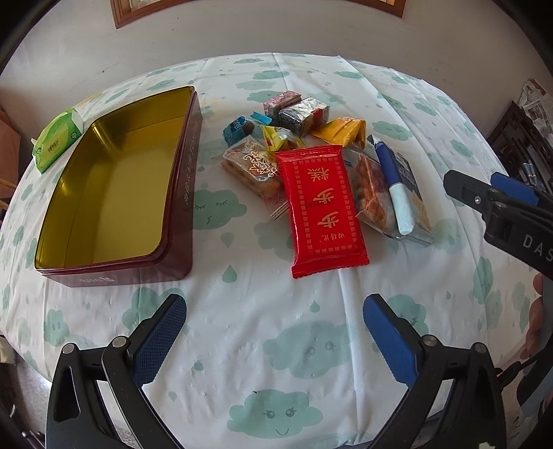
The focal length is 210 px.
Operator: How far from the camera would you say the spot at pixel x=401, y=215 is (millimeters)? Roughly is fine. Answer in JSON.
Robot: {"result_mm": 155}
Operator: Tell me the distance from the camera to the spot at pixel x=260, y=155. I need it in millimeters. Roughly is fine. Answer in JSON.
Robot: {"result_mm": 191}
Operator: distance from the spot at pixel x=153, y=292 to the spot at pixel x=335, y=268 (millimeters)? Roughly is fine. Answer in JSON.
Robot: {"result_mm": 151}
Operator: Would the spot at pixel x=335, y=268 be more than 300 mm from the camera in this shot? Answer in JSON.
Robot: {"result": false}
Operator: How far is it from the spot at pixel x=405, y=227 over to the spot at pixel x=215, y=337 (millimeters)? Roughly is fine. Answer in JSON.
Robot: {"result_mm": 171}
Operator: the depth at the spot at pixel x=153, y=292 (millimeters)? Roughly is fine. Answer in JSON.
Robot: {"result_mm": 152}
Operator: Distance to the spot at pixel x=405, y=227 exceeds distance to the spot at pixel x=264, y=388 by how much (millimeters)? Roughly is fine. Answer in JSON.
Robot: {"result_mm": 25}
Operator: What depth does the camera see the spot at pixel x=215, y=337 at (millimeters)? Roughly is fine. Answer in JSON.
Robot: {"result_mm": 140}
